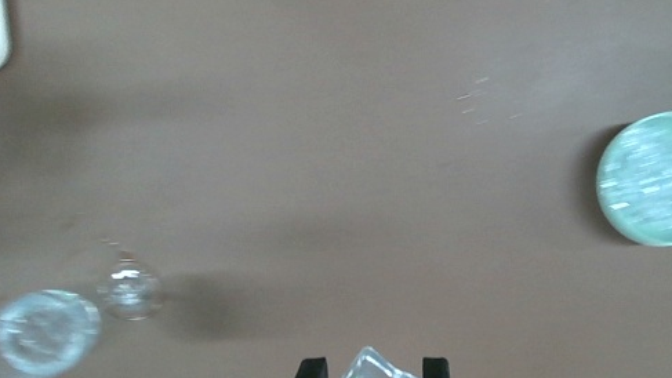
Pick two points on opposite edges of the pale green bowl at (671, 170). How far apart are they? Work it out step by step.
Actual span ≈ 13.7 cm
Edge pixels: (669, 112), (669, 244)
Span in pixels = 244 - 112 = 132 px
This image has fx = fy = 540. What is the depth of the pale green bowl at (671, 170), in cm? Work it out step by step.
Depth = focal length * actual span / span in pixels = 540 * 13.7 / 132 = 56.0 cm
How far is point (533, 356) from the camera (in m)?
0.614
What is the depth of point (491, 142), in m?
0.592
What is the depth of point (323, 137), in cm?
60.1
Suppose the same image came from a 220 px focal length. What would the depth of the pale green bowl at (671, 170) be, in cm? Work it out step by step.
Depth = focal length * actual span / span in pixels = 220 * 13.7 / 132 = 22.8 cm
